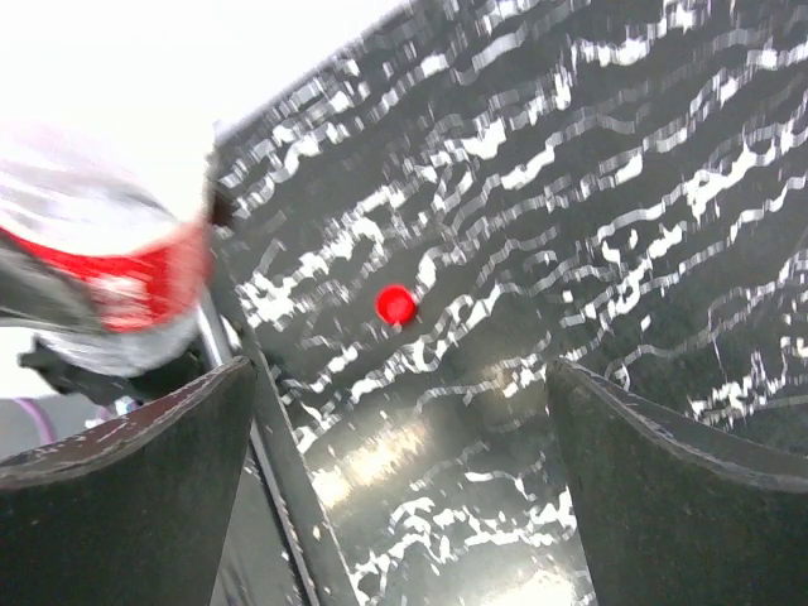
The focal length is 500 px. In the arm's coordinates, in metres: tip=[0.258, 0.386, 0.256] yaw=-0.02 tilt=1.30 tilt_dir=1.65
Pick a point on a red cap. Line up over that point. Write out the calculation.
Red cap: at (397, 308)
Going straight down, the gripper lands at: (520, 461)
Gap right in the image ≈ -0.092 m
Gap up in the image ≈ 0.128 m
Image right, in the arm's axes = (cos(yaw), sin(yaw)) = (cos(-0.02), sin(-0.02)) = (1.000, -0.020)
Image up, in the arm's axes = (-sin(yaw), cos(yaw)) = (0.020, 1.000)
Move = gap right · image right + gap up · image up = -0.092 · (1.000, -0.020) + 0.128 · (0.020, 1.000) = (-0.089, 0.130) m
Target = tip + move = (0.258, 0.386) + (-0.089, 0.130) = (0.169, 0.516) m
Length of the move = √((-0.089)² + 0.130²) = 0.158 m
Lined up before moving (within 0.02 m)? 0.158 ≥ 0.02, so no
